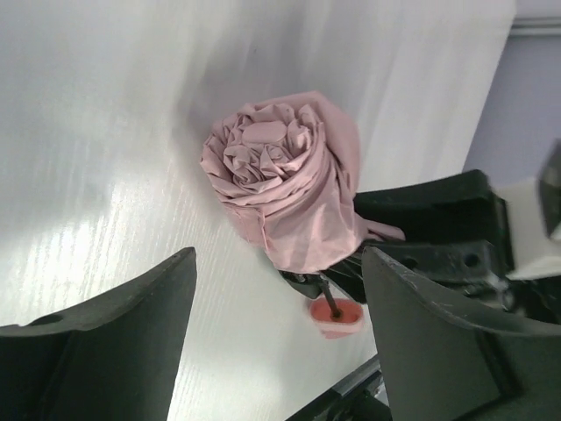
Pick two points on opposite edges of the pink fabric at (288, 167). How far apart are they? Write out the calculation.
Real size: about 10.2 cm
Opposite edges: (260, 103), (331, 265)
Size in pixels = sqrt((331 - 260)^2 + (265 - 103)^2) = 177 px
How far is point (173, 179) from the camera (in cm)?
18.6
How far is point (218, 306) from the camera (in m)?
0.246
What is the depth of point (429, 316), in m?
0.081
